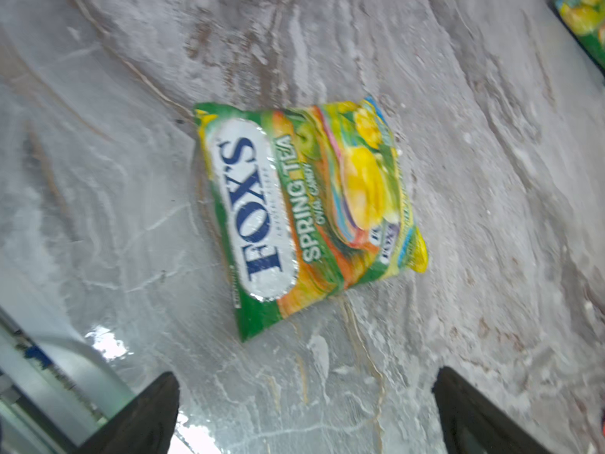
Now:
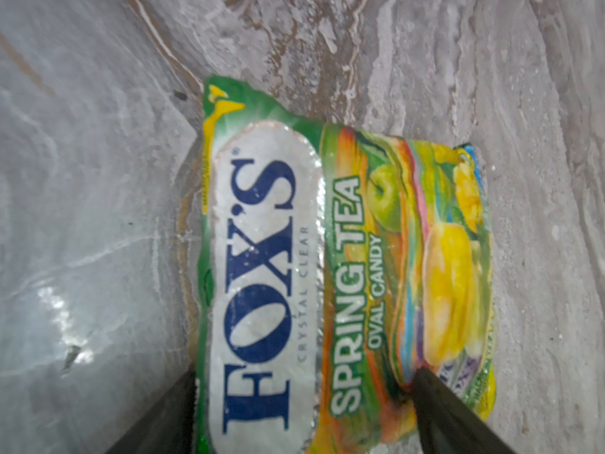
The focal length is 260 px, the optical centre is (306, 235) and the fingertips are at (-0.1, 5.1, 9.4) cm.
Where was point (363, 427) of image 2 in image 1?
[328, 269]
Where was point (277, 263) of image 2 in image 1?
[254, 189]
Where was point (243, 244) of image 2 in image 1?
[235, 184]
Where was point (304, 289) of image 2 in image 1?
[272, 199]
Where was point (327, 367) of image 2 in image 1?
[295, 236]
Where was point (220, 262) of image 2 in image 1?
[225, 197]
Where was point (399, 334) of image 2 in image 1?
[334, 214]
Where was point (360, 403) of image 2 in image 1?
[320, 254]
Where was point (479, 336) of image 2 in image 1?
[394, 210]
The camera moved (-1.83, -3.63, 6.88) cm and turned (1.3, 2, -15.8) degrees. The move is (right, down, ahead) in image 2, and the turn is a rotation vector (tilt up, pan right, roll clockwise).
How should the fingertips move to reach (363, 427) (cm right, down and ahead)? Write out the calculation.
In image 1: (328, 269)
Lens distortion: small
Corrected for the turn = (328, 269) rotated by (-1.3, -2, 15.8) degrees = (308, 278)
Disparity in y = 278 - 427 = -149 px
Pixels from centre = 278 - 235 = 43 px
Depth = (focal length * move down - pixels from centre * move ahead) / disparity = (260 * (-3.63) - 43 * 6.88) / (-149) = (-943.8 - 295.84) / (-149) = -1239.64 / (-149) = 8.3 cm
Right of the camera: about 1.9 cm
Down from the camera: about 5.7 cm
Offset = (right, down, depth) - fingertips = (1.9, 5.7, 8.3) - (-0.1, 5.1, 9.4) = (2.0, 0.6, -1.1) cm
Would closing now pinch that exact spot? yes
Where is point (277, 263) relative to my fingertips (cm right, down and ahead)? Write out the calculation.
In image 1: (254, 189)
Lens distortion: small, but non-square pixels can throw off triangulation
Depth by eye: about 7.8 cm
Right of the camera = (x - centre x) * depth / focal length = (277 - 306) * 7.8 / 260 = -0.9 cm
Down from the camera = (y - centre y) * depth / focal length = (263 - 235) * 7.8 / 260 = 0.8 cm
Offset = (right, down, depth) - fingertips = (-0.9, 0.8, 7.8) - (-0.1, 5.1, 9.4) = (-0.8, -4.3, -1.6) cm
Would closing now pinch that exact spot? no
